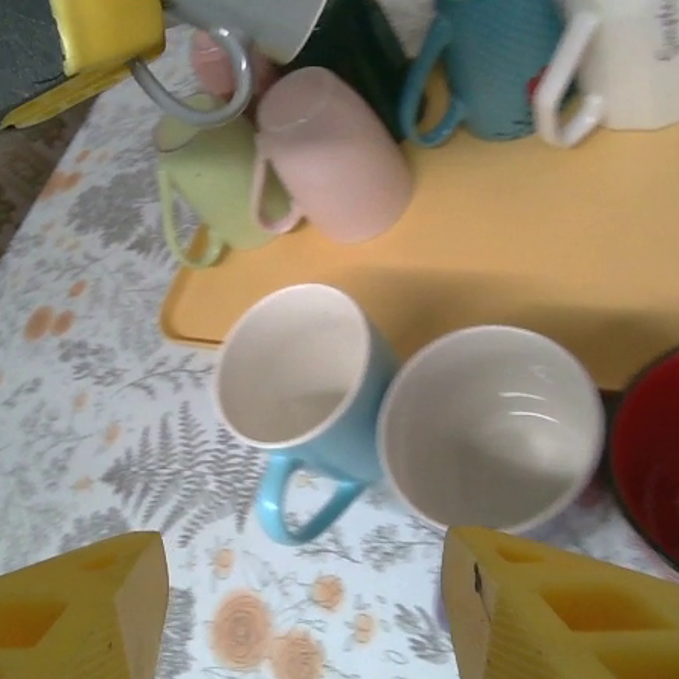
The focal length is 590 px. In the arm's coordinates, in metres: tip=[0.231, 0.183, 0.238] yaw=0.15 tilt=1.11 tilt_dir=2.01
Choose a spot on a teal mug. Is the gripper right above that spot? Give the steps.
Teal mug: at (497, 38)
Going straight down, the gripper lands at: (559, 660)
Gap right in the image ~ 0.059 m, ignoring height (the point only appears left of the landing spot because of the viewpoint)
Gap up in the image ~ 0.309 m
Image right, in the arm's axes = (cos(yaw), sin(yaw)) = (cos(0.15), sin(0.15)) = (0.989, 0.149)
Image up, in the arm's axes = (-sin(yaw), cos(yaw)) = (-0.149, 0.989)
Move = gap right * image right + gap up * image up = 0.059 * (0.989, 0.149) + 0.309 * (-0.149, 0.989) = (0.012, 0.314) m
Goal = tip + move = (0.231, 0.183) + (0.012, 0.314) = (0.243, 0.497) m
Length of the move = sqrt(0.012**2 + 0.314**2) = 0.314 m
Lined up (within 0.02 m)? 0.314 >= 0.02, so no
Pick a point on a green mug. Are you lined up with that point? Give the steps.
Green mug: at (210, 196)
Going straight down, the gripper lands at: (559, 660)
Gap right in the image ~ -0.153 m
Gap up in the image ~ 0.298 m
Image right, in the arm's axes = (cos(yaw), sin(yaw)) = (cos(0.15), sin(0.15)) = (0.989, 0.149)
Image up, in the arm's axes = (-sin(yaw), cos(yaw)) = (-0.149, 0.989)
Move = gap right * image right + gap up * image up = -0.153 * (0.989, 0.149) + 0.298 * (-0.149, 0.989) = (-0.196, 0.272) m
Goal = tip + move = (0.231, 0.183) + (-0.196, 0.272) = (0.035, 0.455) m
Length of the move = sqrt((-0.196)**2 + 0.272**2) = 0.335 m
Lined up (within 0.02 m)? 0.335 >= 0.02, so no
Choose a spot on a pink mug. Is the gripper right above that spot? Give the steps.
Pink mug: at (331, 151)
Going straight down, the gripper lands at: (559, 660)
Gap right in the image ~ -0.050 m
Gap up in the image ~ 0.270 m
Image right, in the arm's axes = (cos(yaw), sin(yaw)) = (cos(0.15), sin(0.15)) = (0.989, 0.149)
Image up, in the arm's axes = (-sin(yaw), cos(yaw)) = (-0.149, 0.989)
Move = gap right * image right + gap up * image up = -0.050 * (0.989, 0.149) + 0.270 * (-0.149, 0.989) = (-0.090, 0.260) m
Goal = tip + move = (0.231, 0.183) + (-0.090, 0.260) = (0.141, 0.443) m
Length of the move = sqrt((-0.090)**2 + 0.260**2) = 0.275 m
Lined up (within 0.02 m)? 0.275 >= 0.02, so no
